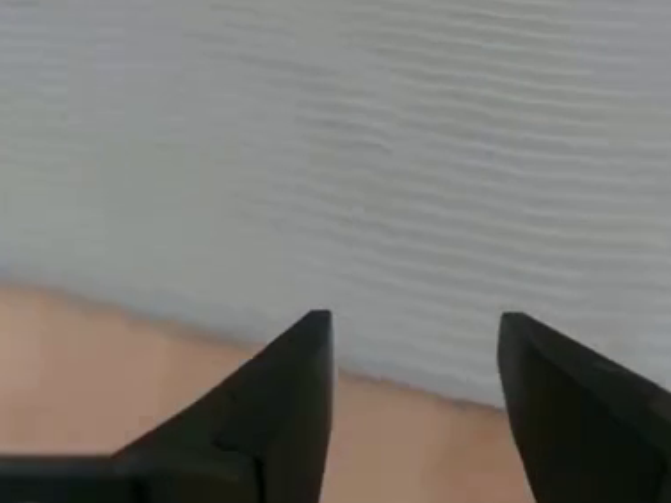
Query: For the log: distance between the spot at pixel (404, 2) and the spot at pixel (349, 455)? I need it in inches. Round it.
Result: Around 7 in.
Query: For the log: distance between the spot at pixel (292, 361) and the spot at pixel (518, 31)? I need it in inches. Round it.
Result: Around 7 in.
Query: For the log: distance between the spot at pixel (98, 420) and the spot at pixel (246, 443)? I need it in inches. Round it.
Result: Around 6 in.
